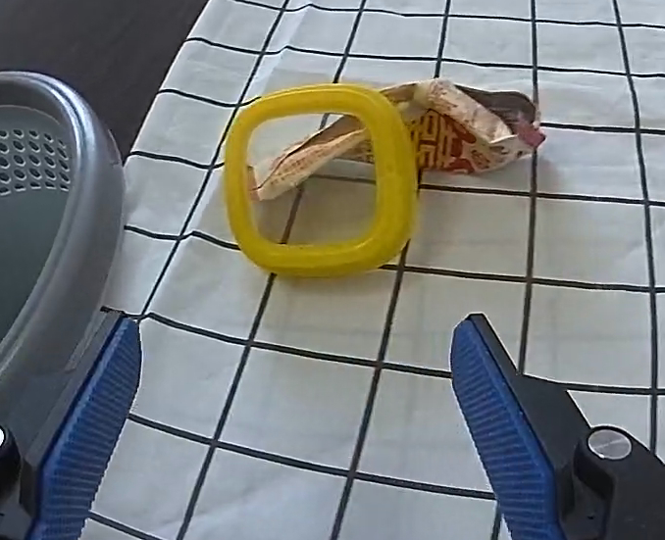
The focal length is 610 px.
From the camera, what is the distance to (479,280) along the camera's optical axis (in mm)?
212

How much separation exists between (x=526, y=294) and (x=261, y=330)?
0.095 m

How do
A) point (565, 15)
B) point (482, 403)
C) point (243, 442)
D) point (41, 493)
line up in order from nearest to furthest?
point (41, 493)
point (482, 403)
point (243, 442)
point (565, 15)

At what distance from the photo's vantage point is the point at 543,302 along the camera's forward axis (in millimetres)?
204

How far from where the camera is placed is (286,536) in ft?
0.573

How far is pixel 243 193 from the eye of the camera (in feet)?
0.690

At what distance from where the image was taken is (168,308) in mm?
223

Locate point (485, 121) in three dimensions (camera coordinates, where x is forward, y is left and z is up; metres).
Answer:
(0.206, -0.055, 0.052)

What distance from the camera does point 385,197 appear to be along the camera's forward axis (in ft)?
0.660

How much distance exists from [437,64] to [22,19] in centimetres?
38.5

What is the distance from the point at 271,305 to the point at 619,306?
126 millimetres

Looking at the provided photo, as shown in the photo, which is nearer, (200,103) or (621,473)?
(621,473)

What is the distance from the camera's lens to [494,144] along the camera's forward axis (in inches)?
7.87

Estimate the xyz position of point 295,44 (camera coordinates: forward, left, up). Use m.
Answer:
(0.294, 0.018, 0.115)

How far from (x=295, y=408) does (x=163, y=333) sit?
0.058m

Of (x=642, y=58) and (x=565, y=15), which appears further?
(x=565, y=15)

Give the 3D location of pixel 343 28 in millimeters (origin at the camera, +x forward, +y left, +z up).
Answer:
(298, -7, 126)

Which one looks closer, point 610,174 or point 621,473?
point 621,473

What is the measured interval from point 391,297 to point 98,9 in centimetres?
49.1

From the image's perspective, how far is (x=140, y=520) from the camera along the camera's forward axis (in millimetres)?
182

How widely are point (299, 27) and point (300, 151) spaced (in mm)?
116

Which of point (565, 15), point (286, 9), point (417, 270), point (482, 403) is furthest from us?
point (286, 9)

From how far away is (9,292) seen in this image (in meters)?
0.431
